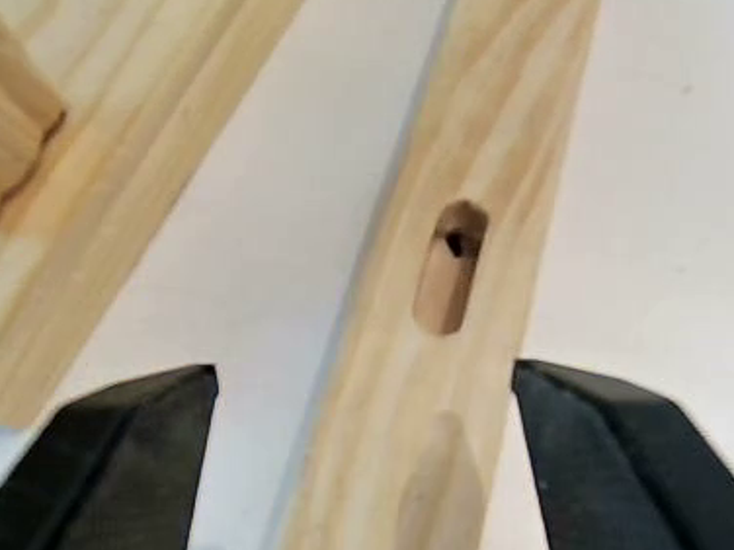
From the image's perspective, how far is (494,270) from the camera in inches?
5.22

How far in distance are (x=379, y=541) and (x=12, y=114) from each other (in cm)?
12.8

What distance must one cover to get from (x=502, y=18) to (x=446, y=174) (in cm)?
5.0

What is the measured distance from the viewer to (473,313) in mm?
128

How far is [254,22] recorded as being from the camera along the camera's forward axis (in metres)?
0.192

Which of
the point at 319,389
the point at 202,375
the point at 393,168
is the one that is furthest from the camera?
the point at 393,168

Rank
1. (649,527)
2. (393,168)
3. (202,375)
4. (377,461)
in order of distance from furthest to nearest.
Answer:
(393,168) > (377,461) > (202,375) > (649,527)

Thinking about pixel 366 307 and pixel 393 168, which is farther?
pixel 393 168

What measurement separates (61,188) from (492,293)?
111mm

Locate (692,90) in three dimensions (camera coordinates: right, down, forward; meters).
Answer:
(0.093, -0.052, 0.183)

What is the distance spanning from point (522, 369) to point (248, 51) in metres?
0.139

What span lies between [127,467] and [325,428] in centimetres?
5.6

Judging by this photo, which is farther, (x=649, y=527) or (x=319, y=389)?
(x=319, y=389)

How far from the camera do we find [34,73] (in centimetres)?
14.8

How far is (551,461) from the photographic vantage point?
0.270 feet

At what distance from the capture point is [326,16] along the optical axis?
199mm

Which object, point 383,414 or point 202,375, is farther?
point 383,414

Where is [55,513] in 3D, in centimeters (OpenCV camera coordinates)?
(-3.1, 2.4, 5.5)

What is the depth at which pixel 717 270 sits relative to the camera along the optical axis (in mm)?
155

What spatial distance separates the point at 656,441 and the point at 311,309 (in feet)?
0.323

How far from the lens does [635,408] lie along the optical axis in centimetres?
7.1

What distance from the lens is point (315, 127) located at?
6.99 inches

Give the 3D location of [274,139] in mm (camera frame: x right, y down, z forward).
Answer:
(-27, -38, 175)
